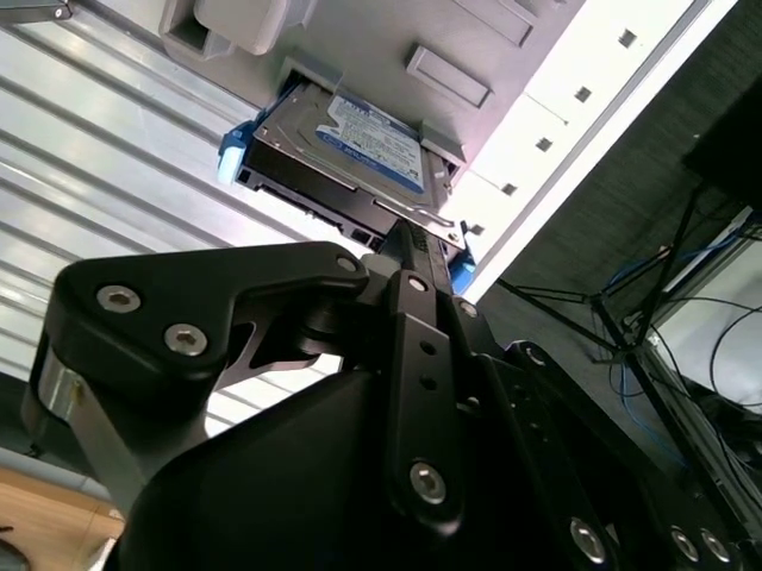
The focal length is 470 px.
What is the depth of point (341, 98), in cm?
28.4
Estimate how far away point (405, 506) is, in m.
0.061
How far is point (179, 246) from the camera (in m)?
0.388
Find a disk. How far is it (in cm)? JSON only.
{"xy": [358, 148], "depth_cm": 22.9}
